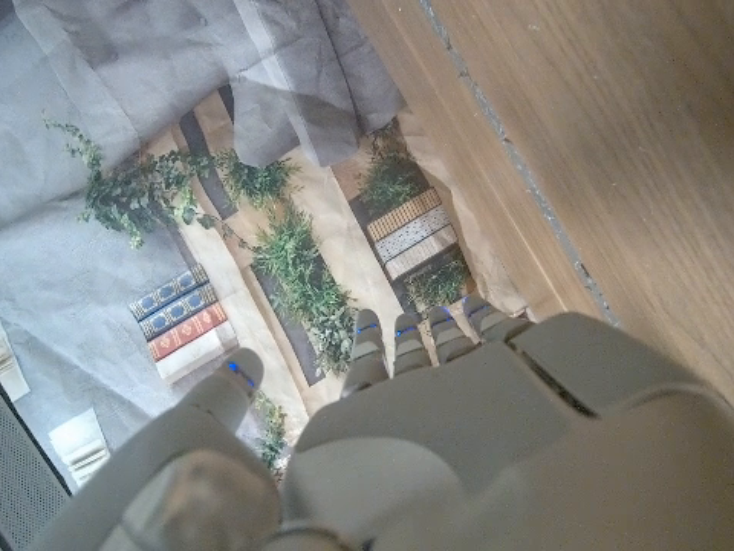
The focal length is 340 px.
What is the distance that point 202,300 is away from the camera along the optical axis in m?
0.571

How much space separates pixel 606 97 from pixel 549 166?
3.06 inches

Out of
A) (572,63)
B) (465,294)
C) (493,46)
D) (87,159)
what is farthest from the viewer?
(87,159)

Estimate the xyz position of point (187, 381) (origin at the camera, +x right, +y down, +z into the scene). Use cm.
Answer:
(-28.4, 15.7, 57.6)

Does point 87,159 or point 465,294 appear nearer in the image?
point 465,294

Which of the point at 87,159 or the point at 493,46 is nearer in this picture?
the point at 493,46

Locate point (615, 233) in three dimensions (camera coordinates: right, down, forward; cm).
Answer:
(14.6, -2.3, 18.8)

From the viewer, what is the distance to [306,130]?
54.0cm

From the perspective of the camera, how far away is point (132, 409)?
23.45 inches

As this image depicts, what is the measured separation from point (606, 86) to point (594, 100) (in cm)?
1.2

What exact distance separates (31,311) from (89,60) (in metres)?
0.390

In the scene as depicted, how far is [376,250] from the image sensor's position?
0.526 meters

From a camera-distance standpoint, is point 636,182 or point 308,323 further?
point 308,323

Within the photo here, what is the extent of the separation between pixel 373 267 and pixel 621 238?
369 mm

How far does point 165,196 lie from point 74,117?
0.224 metres

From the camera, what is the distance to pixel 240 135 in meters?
0.560

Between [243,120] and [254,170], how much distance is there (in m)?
0.086

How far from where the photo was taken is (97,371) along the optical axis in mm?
609

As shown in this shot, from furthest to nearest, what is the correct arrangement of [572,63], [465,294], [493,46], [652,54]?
[465,294]
[493,46]
[572,63]
[652,54]

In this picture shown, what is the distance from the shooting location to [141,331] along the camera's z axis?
1.944 ft

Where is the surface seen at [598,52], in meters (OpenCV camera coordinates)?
(0.095, -0.084, 0.133)

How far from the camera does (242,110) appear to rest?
1.880 feet

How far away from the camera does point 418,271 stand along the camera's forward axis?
20.52 inches
